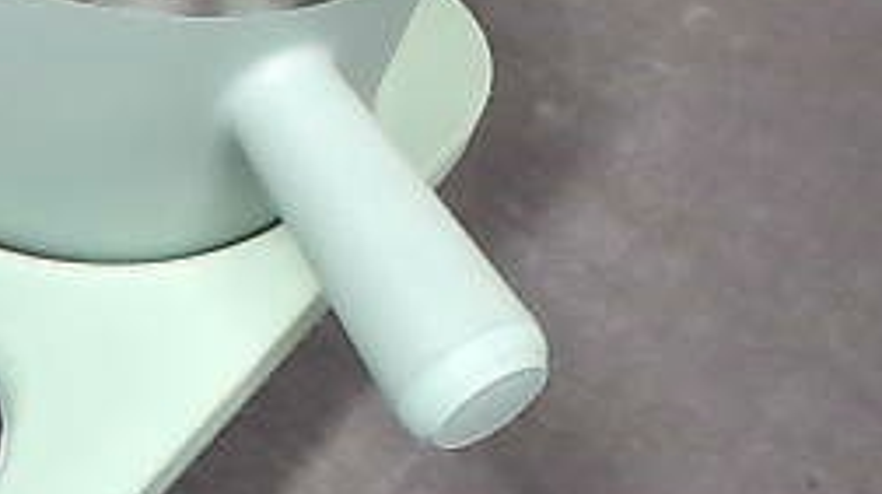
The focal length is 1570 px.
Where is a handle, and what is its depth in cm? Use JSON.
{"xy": [449, 345], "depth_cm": 28.5}
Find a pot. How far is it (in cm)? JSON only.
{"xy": [85, 89], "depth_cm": 31.7}
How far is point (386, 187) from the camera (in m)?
0.308
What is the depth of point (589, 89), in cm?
52.5
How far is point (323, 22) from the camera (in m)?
0.320
